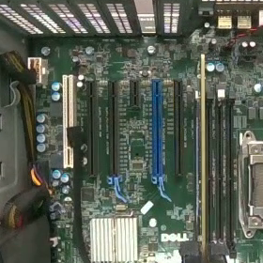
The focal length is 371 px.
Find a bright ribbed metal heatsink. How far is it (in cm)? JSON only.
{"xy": [113, 239], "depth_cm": 34.8}
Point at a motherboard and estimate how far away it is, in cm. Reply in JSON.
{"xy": [141, 181], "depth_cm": 35.6}
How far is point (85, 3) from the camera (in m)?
0.26
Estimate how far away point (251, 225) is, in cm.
35.5
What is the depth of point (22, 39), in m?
0.34
